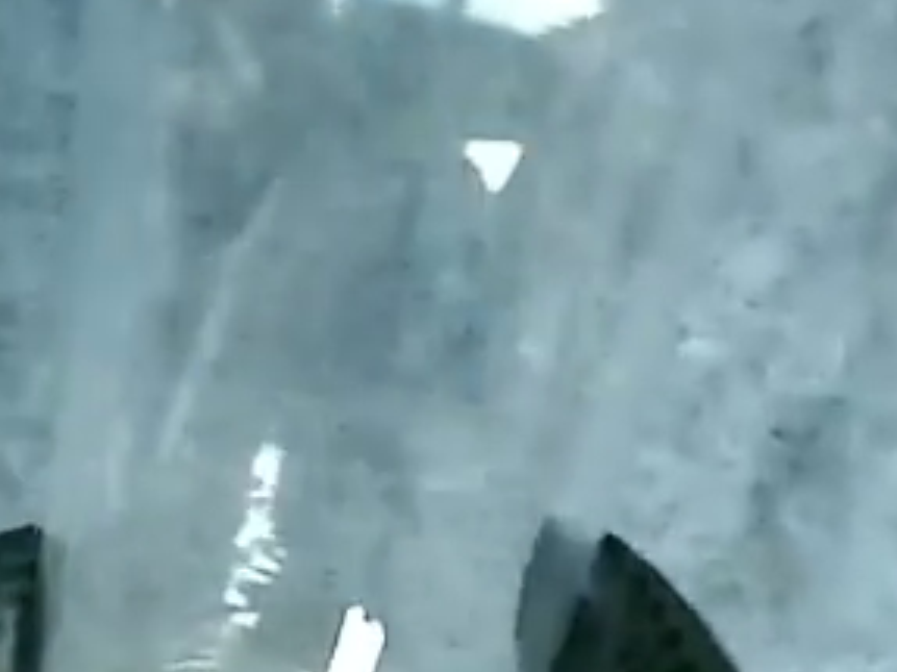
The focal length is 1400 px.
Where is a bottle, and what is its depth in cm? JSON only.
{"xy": [414, 98], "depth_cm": 11.4}
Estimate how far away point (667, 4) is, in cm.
11.5
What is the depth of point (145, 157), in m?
0.118
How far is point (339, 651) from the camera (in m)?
0.134
